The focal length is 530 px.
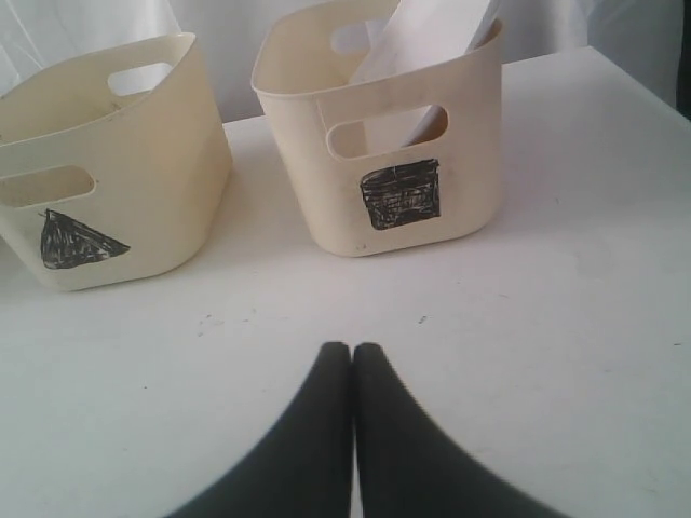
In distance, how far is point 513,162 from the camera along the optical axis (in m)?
0.517

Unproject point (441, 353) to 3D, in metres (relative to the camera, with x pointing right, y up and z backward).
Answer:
(0.062, -0.076, -0.343)

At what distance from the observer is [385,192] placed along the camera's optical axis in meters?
0.394

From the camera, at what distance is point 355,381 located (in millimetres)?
97

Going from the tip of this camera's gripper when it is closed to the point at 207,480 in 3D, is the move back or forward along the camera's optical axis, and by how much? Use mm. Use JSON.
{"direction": "forward", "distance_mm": 182}

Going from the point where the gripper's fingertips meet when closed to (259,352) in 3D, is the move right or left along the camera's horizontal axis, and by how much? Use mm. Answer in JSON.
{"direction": "left", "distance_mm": 59}

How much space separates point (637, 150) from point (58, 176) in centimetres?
49.7

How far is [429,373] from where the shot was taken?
331mm

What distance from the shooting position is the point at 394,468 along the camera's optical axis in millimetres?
70

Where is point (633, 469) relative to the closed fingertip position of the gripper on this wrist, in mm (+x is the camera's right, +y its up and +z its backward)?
(141, -82, -140)

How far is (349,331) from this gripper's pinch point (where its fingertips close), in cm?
25.7

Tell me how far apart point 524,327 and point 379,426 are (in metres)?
0.288

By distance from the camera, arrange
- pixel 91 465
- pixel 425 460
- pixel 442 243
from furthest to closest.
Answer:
pixel 442 243 → pixel 91 465 → pixel 425 460

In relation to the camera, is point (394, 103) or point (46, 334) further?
point (46, 334)

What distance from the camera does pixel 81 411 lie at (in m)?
0.365

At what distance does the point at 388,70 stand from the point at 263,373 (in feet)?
0.985

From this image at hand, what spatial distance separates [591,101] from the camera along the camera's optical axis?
588 mm

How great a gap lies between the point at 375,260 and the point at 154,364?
7.25 inches

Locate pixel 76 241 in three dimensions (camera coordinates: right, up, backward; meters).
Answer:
(-0.222, -0.005, -0.444)

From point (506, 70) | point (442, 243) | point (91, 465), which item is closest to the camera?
point (91, 465)

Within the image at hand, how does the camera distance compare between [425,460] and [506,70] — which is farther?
[506,70]

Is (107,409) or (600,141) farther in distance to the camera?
(600,141)

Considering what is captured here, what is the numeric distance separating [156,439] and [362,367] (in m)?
0.278

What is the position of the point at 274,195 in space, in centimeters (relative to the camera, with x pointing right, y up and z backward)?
(-7.3, 4.2, -56.1)

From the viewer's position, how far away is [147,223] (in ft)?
1.463

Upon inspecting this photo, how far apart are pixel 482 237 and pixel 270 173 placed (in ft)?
0.894

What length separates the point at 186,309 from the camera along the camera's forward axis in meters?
0.433
